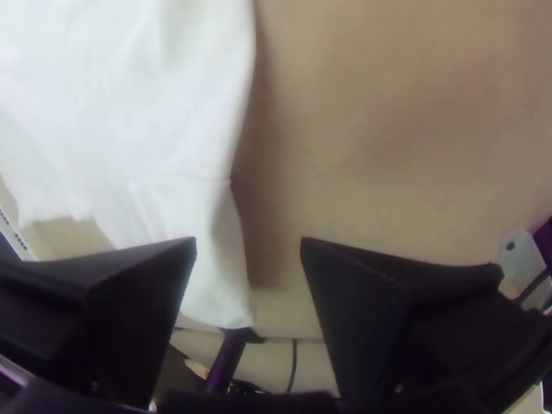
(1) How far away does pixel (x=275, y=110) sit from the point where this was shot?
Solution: Roughly 133mm.
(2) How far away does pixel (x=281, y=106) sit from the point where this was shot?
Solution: Roughly 131mm.
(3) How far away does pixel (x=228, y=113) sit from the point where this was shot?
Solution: Roughly 140mm.
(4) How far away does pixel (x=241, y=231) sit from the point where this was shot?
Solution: Roughly 196mm.
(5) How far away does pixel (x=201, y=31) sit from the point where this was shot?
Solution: Roughly 112mm.
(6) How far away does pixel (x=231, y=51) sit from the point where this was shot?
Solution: Roughly 117mm.
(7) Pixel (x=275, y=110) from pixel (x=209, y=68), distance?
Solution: Roughly 43mm.
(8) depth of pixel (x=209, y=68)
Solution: Roughly 125mm.
